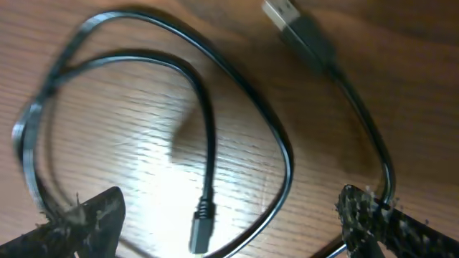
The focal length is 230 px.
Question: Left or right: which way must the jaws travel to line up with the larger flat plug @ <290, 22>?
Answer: Right, I think.

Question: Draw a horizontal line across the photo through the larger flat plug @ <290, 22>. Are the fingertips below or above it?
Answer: The fingertips appear below the larger flat plug @ <290, 22> in the photo.

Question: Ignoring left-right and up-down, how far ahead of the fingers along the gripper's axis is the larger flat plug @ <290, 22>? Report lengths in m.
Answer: Approx. 0.035 m.

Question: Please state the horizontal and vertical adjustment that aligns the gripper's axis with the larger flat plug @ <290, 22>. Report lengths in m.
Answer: Move 0.026 m right and 0.071 m up.

